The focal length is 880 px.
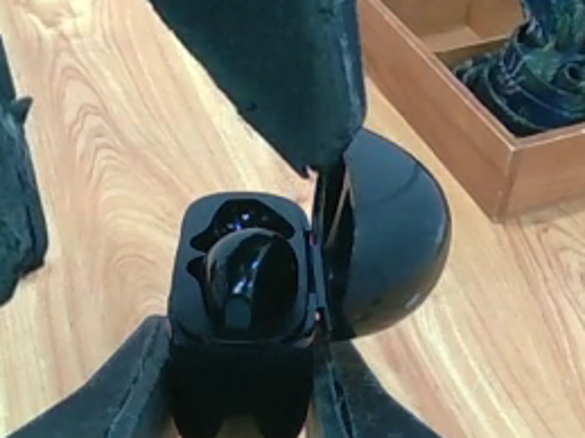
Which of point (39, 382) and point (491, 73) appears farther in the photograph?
point (491, 73)

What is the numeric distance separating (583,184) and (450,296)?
0.350ft

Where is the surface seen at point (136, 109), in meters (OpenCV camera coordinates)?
(-0.092, -0.064, 0.517)

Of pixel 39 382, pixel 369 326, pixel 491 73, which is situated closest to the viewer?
pixel 369 326

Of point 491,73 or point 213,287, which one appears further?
point 491,73

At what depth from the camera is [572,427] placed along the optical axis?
1.207 feet

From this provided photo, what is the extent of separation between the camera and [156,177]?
18.62 inches

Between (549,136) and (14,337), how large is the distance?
0.27 metres

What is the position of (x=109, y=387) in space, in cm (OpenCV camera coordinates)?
(-2.3, 2.1, 11.0)

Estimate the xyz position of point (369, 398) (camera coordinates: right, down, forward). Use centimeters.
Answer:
(0.9, 2.2, 10.7)

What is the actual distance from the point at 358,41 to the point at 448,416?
27.7 centimetres

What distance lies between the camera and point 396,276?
11.4 cm

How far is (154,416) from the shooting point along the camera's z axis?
11.1 cm

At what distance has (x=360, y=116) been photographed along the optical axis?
122mm

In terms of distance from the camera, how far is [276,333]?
0.11 m

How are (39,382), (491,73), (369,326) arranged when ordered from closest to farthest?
(369,326) → (39,382) → (491,73)

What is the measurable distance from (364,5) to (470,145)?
0.12 meters

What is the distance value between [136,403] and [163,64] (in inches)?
18.40

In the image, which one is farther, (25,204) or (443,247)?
(443,247)

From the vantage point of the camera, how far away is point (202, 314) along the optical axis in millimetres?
118

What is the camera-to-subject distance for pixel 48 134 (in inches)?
19.57

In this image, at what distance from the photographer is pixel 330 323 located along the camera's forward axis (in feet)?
0.38
